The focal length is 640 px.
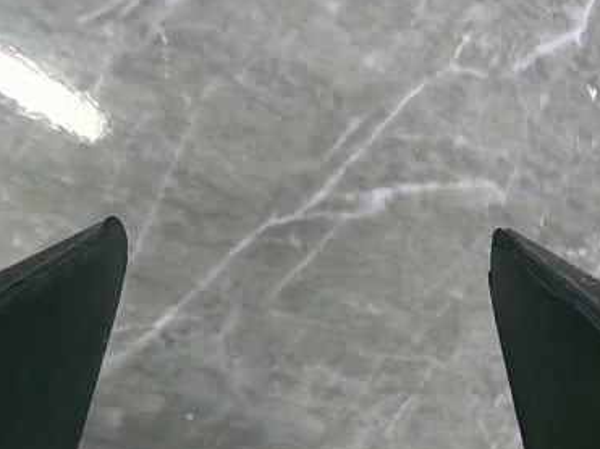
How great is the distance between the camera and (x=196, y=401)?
1.039 ft

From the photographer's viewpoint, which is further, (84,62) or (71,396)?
(84,62)

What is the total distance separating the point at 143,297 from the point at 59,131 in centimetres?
8.6

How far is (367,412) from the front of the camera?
13.95 inches

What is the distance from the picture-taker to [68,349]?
0.405ft

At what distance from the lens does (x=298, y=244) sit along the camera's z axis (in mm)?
335

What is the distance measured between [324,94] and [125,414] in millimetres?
186

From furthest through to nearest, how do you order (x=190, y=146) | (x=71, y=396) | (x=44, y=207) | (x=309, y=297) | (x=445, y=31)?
(x=445, y=31), (x=309, y=297), (x=190, y=146), (x=44, y=207), (x=71, y=396)

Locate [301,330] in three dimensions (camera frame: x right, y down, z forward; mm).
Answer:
(1, 55, 337)

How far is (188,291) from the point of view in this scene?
31.3 centimetres

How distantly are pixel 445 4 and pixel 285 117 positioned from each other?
12.9 centimetres

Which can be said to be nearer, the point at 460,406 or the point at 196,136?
the point at 196,136

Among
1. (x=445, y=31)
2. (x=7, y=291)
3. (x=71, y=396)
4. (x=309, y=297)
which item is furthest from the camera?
(x=445, y=31)

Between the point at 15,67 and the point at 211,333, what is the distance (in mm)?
153

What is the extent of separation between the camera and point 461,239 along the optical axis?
377mm

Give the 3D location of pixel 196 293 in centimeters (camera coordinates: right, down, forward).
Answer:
(-5.0, 3.3, 31.5)

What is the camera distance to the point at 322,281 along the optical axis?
1.120 ft

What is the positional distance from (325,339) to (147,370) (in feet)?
0.304

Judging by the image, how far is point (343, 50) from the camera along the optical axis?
1.123 feet

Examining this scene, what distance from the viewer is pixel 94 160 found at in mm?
294

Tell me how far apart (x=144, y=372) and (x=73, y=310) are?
19.1 centimetres

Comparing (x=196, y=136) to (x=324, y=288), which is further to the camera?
(x=324, y=288)

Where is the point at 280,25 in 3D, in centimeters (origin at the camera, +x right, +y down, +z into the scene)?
(-1.0, -10.6, 32.7)
